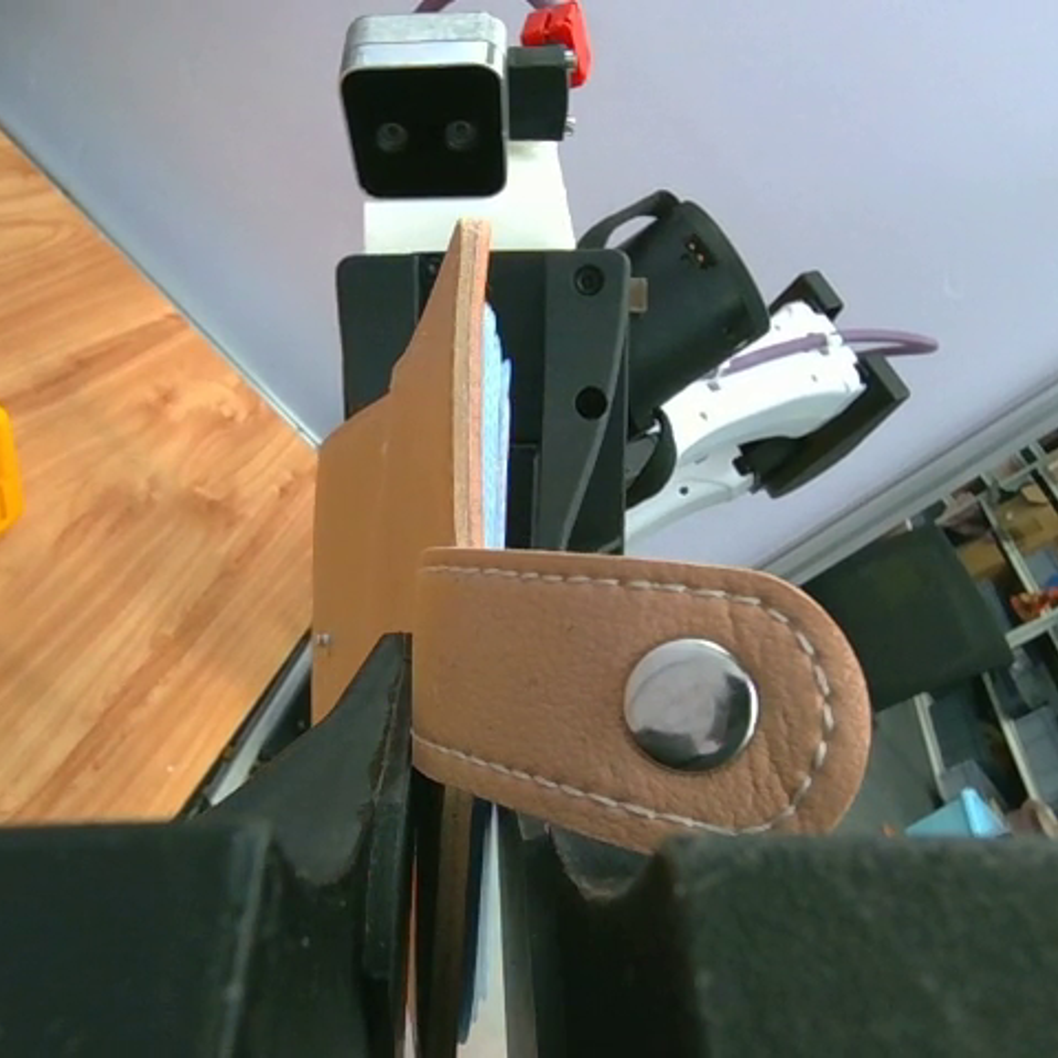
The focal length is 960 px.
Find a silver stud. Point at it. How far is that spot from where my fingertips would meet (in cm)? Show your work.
Where the fingertips would meet: pixel (466, 657), depth ≈ 14.9 cm
Silver stud: pixel (691, 693), depth ≈ 8.5 cm
Forward = object depth − fingertip depth = 8.5 − 14.9 = -6.4 cm
Right of the fingertips ≈ 2.0 cm
Down from the fingertips ≈ -0.5 cm
Straight-line distance = √(forward² + right² + down²) = √((-6.4)² + 2.0² + (-0.5)²) = 6.7 cm
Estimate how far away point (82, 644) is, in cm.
56.8
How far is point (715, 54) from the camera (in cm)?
72.6
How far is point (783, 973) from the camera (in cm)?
3.1
